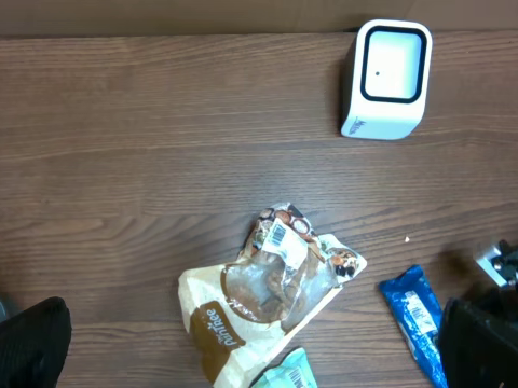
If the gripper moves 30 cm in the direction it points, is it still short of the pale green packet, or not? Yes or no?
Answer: No.
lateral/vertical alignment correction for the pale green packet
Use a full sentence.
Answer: Centering the claw on the pale green packet means moving it 4.0 cm right and 27.4 cm down.
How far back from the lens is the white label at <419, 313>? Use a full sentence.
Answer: Seen from the camera, the white label at <419, 313> lies at a depth of 40.1 cm.
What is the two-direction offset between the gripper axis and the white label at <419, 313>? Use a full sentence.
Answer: To line the gripper up with the white label at <419, 313> in its own frame, it should move 19.5 cm right and 22.6 cm down.
